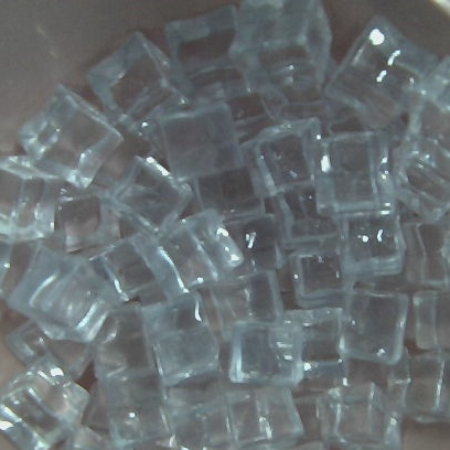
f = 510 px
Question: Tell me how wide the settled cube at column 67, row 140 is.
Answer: About 2.4 centimeters

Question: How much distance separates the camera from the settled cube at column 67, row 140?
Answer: About 16.6 centimeters

